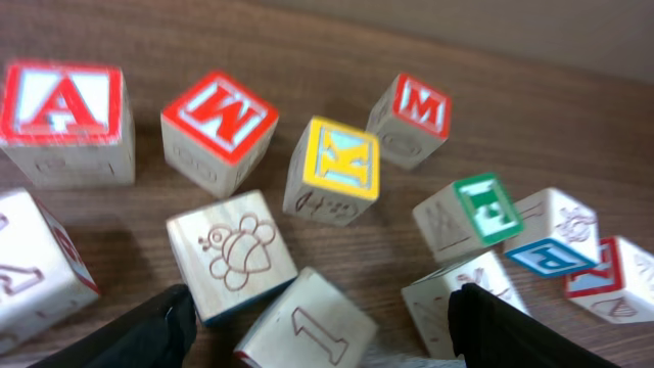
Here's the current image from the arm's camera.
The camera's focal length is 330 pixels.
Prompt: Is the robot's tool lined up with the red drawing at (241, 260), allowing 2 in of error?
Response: yes

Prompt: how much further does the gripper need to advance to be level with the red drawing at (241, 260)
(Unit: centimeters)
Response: Measured along the approach axis, the fingertips are short of the red drawing at (241, 260) by 1.0 cm.

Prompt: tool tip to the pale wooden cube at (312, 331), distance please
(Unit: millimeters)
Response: Right now, the pale wooden cube at (312, 331) is 12 mm from the gripper tips.

